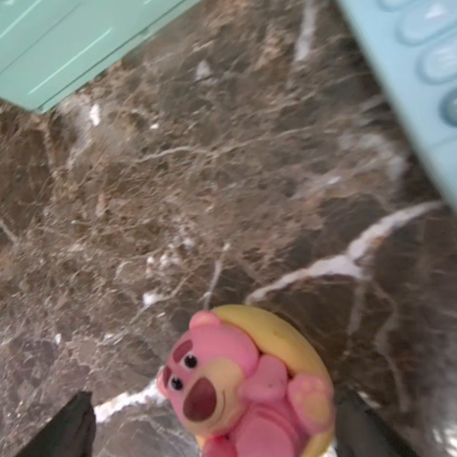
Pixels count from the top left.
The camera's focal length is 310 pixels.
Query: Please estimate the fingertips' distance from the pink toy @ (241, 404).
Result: Looks like 0.3 in.
